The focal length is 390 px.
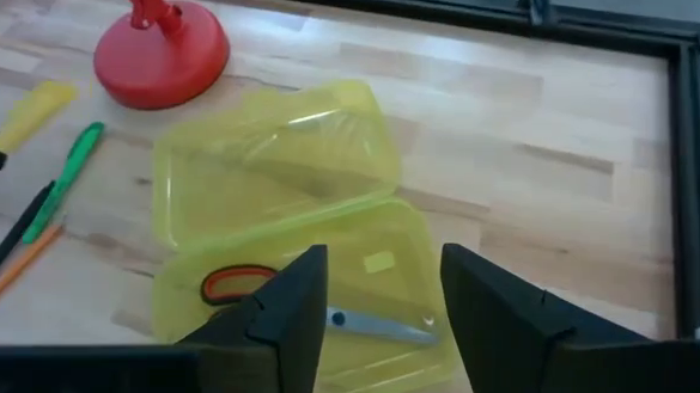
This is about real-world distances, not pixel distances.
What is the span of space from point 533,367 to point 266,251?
11.99 inches

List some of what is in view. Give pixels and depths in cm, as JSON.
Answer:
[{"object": "green pen", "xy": [72, 165], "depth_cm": 40.2}]

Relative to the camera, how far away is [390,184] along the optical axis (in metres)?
0.366

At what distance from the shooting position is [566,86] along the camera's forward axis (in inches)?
15.56

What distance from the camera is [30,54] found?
49.6 centimetres

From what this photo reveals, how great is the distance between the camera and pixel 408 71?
424mm

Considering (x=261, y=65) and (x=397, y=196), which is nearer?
(x=397, y=196)

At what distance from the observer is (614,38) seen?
40.2 centimetres

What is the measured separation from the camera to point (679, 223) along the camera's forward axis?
1.044 feet

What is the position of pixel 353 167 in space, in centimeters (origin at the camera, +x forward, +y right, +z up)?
(37.8, 0.4, 2.8)

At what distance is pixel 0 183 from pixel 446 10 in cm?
51.8

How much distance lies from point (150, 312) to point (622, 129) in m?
0.468

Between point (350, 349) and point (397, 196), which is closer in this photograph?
point (350, 349)

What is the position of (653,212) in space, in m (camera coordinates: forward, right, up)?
(0.330, 0.265, -0.014)

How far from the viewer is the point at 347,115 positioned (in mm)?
406

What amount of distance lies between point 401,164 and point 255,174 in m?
0.144

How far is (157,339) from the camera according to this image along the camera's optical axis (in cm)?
32.4

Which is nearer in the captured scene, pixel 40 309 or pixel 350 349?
pixel 350 349
